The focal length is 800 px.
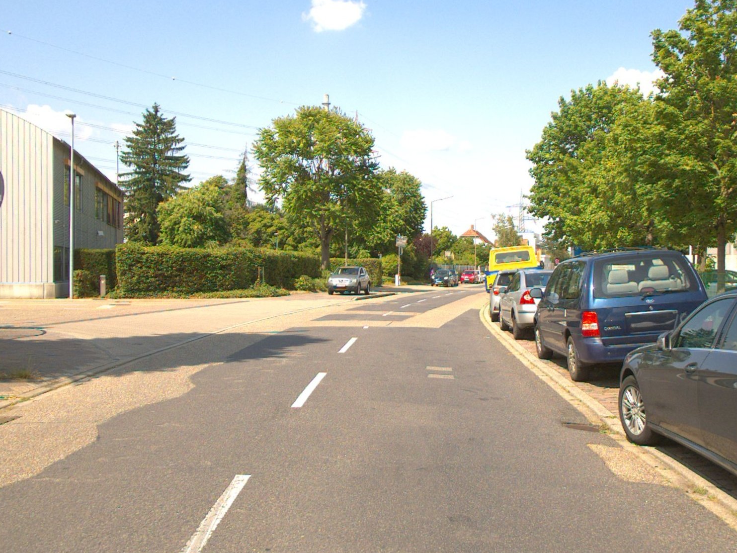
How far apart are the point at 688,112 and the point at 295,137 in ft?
113

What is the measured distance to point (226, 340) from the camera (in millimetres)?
16473

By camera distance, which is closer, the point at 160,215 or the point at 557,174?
the point at 557,174

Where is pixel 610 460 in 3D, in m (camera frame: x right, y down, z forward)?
(1.96, 1.42, 6.51)

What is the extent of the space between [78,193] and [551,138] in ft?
94.5

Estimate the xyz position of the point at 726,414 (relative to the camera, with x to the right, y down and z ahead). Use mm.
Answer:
(2541, 932, 5676)

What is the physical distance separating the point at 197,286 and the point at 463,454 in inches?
1357

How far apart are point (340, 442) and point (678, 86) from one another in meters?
16.7

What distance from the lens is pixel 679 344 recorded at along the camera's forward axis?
264 inches

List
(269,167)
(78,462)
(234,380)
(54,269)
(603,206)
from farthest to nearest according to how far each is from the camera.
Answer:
(269,167) > (54,269) > (603,206) > (234,380) > (78,462)

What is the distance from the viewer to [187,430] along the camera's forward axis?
24.3ft

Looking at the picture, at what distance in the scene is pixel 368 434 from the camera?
7.23 metres

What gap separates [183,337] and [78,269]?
23.0 m

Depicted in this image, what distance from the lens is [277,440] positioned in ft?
22.8

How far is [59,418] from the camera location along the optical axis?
27.7 ft

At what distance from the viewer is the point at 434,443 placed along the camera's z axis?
688cm

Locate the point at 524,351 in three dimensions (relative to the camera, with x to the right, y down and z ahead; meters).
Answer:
(2.90, 1.34, 14.91)

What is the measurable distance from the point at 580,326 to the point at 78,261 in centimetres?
3287

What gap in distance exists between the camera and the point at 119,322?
21.4 m

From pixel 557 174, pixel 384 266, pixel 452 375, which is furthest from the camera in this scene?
pixel 384 266

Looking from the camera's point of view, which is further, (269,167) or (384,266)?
(384,266)

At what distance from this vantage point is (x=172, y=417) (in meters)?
8.06

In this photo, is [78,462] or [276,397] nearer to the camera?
[78,462]
